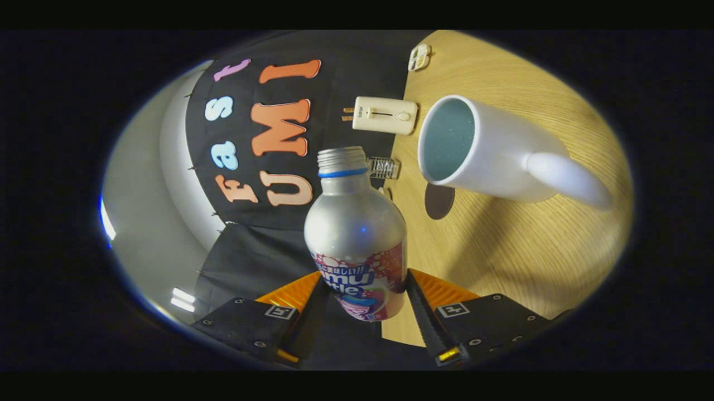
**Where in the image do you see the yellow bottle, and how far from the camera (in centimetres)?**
I don't see a yellow bottle.

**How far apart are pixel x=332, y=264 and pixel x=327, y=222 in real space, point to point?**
2.8 cm.

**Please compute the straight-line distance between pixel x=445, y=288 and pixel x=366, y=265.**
5.6 cm.

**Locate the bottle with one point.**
x=357, y=239

